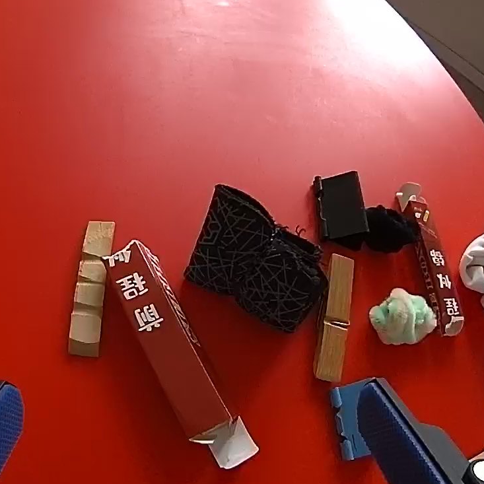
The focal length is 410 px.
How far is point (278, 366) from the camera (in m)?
0.164
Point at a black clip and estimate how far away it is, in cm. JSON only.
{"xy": [342, 215], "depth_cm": 19.5}
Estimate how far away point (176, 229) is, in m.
0.184
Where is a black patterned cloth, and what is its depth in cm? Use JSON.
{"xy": [256, 267], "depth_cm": 15.1}
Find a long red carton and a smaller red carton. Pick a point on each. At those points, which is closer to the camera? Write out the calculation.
Long red carton: at (170, 349), depth: about 14.4 cm
Smaller red carton: at (436, 273), depth: about 18.8 cm
Compare the depths: 14.4 < 18.8
Closer to the camera: long red carton
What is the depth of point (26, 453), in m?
0.129
